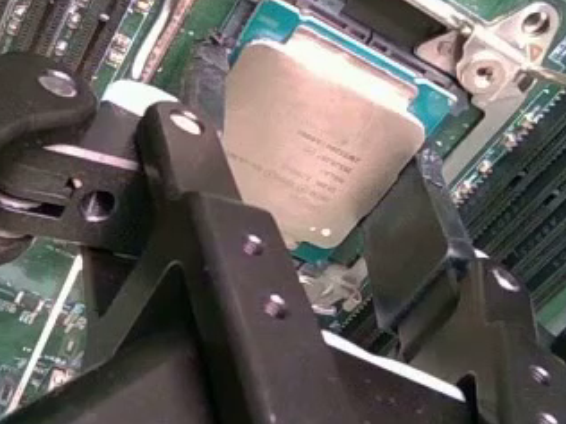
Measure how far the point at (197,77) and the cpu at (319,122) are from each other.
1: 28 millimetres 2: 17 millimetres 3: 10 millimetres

1

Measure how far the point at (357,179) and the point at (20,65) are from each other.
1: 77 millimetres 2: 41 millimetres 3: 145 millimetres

1

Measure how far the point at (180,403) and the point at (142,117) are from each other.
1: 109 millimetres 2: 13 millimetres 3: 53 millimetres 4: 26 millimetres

3

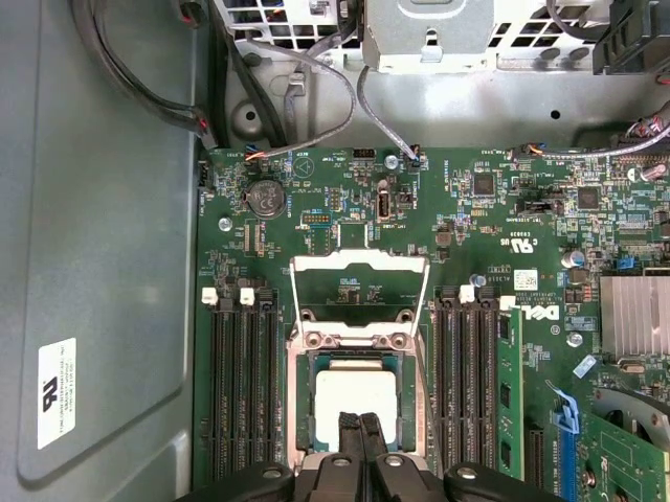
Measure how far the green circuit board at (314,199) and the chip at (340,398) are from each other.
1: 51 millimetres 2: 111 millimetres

2

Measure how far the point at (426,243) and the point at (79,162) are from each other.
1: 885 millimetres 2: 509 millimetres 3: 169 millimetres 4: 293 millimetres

3

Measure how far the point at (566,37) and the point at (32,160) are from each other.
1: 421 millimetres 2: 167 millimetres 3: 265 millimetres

3

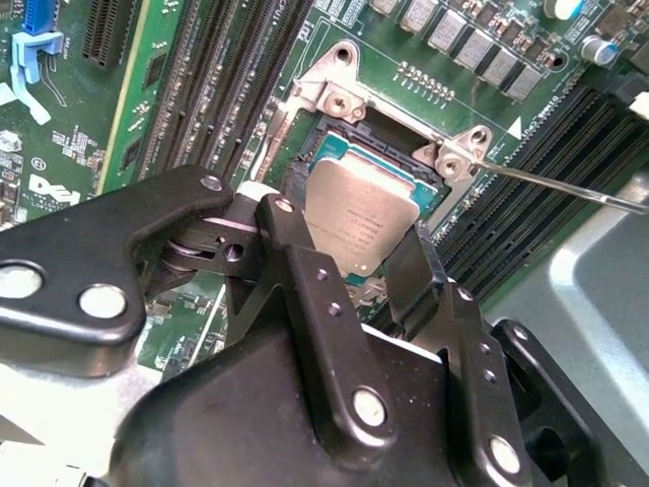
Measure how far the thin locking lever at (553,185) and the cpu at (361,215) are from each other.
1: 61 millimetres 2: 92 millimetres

1

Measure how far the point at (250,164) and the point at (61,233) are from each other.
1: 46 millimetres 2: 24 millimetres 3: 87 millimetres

3

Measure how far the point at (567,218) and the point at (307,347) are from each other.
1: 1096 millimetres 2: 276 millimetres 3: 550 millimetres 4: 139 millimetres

4

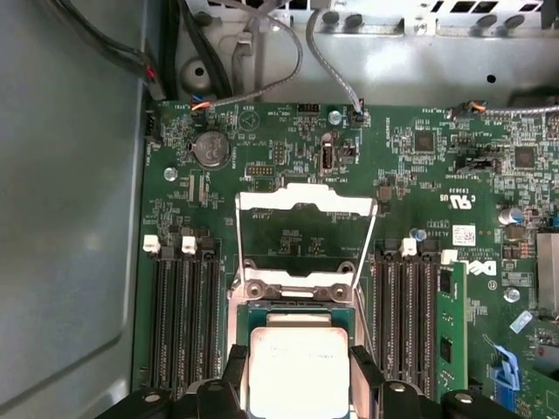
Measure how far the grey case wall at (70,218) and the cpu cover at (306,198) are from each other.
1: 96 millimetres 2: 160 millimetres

1

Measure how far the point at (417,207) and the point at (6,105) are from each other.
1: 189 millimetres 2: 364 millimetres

1

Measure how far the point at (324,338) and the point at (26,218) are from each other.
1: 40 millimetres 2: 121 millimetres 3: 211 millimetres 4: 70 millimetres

2

